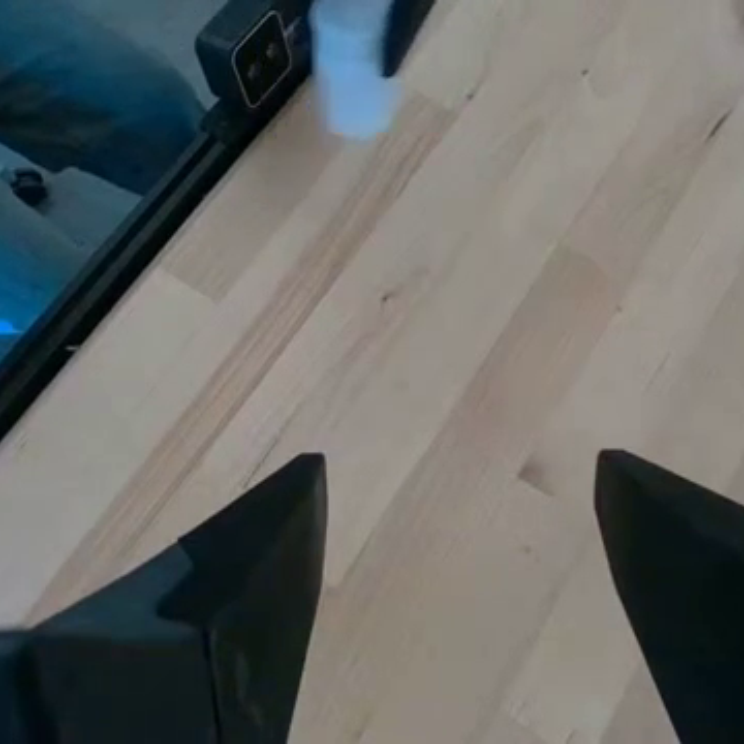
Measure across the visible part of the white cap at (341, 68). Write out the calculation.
True size ≈ 2.8 cm
Edges: (314, 71), (380, 66)
Size in pixels = √((380 - 314)² + (71 - 66)²) = 66 px
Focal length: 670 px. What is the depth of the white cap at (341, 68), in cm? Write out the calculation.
Depth = focal length × true size / size in pixels = 670 × 2.8 / 66 = 28.4 cm
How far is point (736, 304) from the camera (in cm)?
37.8
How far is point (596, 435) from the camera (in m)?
0.355
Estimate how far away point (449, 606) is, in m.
0.329
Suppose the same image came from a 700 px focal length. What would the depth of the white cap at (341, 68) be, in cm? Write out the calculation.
Depth = focal length × true size / size in pixels = 700 × 2.8 / 66 = 29.7 cm
